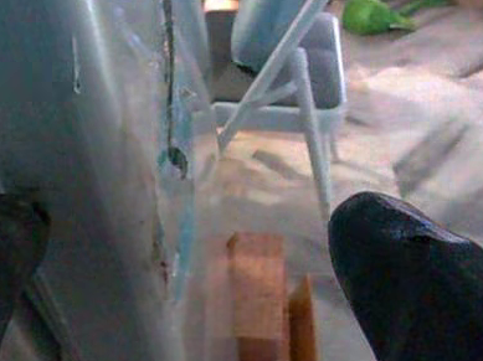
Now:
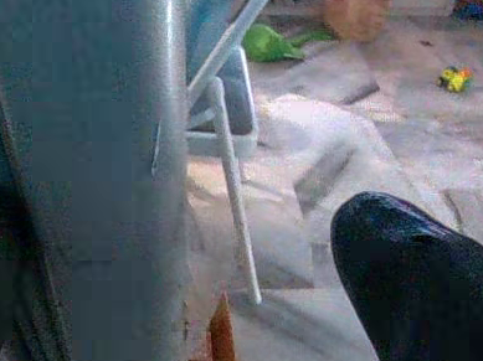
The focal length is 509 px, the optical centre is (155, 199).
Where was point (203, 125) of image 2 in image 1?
[284, 100]
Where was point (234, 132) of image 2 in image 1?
[319, 106]
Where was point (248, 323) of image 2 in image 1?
[334, 308]
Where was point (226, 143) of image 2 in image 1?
[309, 117]
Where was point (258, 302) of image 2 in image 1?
hidden
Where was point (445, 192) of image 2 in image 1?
out of view
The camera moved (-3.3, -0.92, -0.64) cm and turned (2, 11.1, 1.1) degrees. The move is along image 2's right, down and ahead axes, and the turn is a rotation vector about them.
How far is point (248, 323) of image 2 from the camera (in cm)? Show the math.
Same point in image 1: (334, 308)
Lens distortion: small
Without the rotation = (334, 308) rotated by (-2, -11.1, -1.1) degrees = (232, 319)
Shift in x = 232 - 248 = -16 px
Pixels from centre = 232 - 155 = 77 px
Depth = (focal length * move right - pixels from centre * move ahead) / shift = (509 * (-3.3) - 77 * (-0.64)) / (-16) = (-1679.7 - (-49.28)) / (-16) = -1630.42 / (-16) = 101.9 cm
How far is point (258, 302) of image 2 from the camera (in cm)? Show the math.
Same point in image 1: hidden, so can't triangulate
Depth: about 102.8 cm
